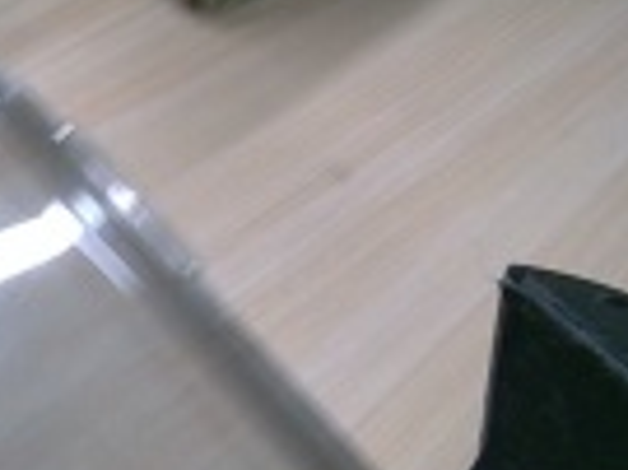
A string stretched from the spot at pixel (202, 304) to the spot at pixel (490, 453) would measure 103 millimeters.
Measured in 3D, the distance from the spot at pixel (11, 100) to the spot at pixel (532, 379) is 138 millimeters.
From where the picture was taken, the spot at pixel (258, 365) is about 200 millimeters away.
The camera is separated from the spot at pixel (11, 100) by 203 millimeters.
